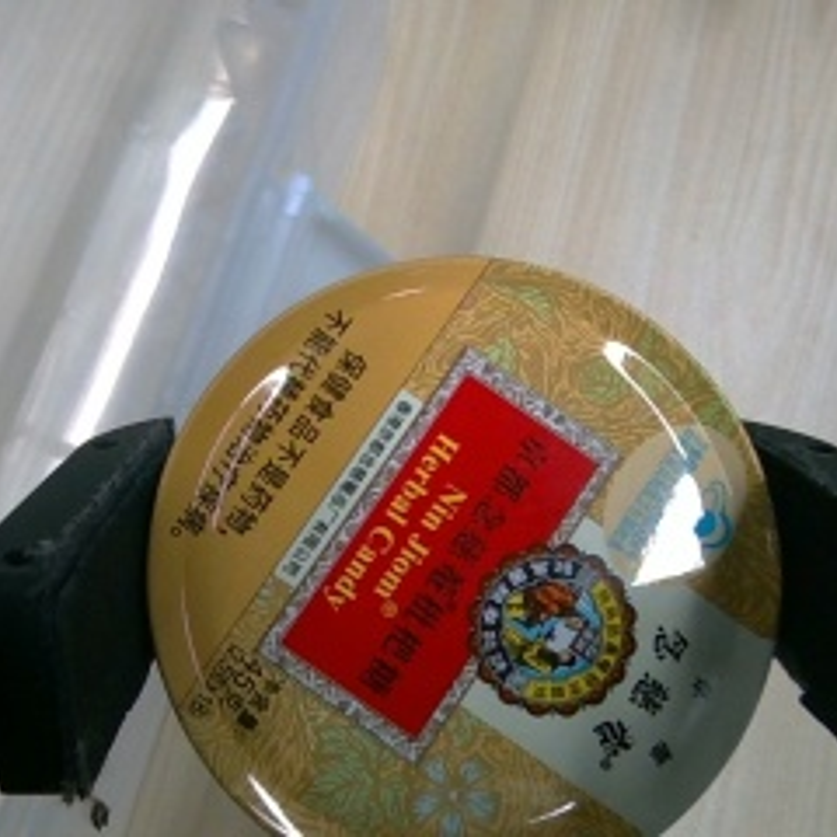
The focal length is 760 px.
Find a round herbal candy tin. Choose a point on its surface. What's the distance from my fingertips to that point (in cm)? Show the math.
Where the fingertips would meet: pixel (448, 469), depth ≈ 11.4 cm
Round herbal candy tin: pixel (462, 580), depth ≈ 7.8 cm
Ahead = object depth - fingertip depth = 7.8 - 11.4 = -3.6 cm
Right of the fingertips ≈ -0.2 cm
Down from the fingertips ≈ 0.9 cm
Total distance = sqrt(ahead^2 + right^2 + down^2) = sqrt((-3.6)^2 + (-0.2)^2 + 0.9^2) = 3.7 cm
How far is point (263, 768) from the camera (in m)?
0.077
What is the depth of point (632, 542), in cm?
7.9
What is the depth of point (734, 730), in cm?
7.9
